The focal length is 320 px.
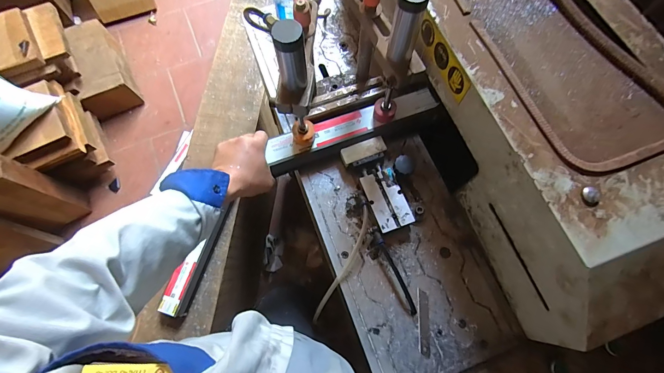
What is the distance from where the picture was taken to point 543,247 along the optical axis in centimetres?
40.6

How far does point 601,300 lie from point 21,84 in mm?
1979

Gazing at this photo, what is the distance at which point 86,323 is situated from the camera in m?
0.256

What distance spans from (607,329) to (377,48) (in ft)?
1.566

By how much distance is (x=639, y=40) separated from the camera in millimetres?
453

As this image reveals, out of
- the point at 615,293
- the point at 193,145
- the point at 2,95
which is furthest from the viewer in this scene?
the point at 2,95

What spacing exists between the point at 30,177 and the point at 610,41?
1714 millimetres

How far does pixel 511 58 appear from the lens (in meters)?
0.460

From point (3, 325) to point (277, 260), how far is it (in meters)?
1.260

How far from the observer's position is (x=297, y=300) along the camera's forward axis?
0.790 metres

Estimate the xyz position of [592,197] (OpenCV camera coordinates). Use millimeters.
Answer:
(306, 13, 372)

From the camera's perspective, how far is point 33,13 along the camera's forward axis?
4.557 ft

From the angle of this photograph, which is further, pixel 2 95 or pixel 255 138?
pixel 2 95

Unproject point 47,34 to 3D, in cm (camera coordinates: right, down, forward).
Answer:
(-125.1, -66.8, 138.9)

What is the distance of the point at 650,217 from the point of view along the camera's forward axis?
14.43 inches

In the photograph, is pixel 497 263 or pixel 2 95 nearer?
pixel 497 263

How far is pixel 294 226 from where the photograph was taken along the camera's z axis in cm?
159.9

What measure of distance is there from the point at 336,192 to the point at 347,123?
135 mm

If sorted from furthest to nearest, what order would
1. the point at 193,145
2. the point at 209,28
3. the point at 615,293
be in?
the point at 209,28 → the point at 193,145 → the point at 615,293

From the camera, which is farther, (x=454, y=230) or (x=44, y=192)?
(x=44, y=192)

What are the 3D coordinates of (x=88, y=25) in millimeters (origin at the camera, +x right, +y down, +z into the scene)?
(-1274, -847, 1656)

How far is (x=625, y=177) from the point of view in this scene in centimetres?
38.3

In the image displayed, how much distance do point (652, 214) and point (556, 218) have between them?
0.112 m
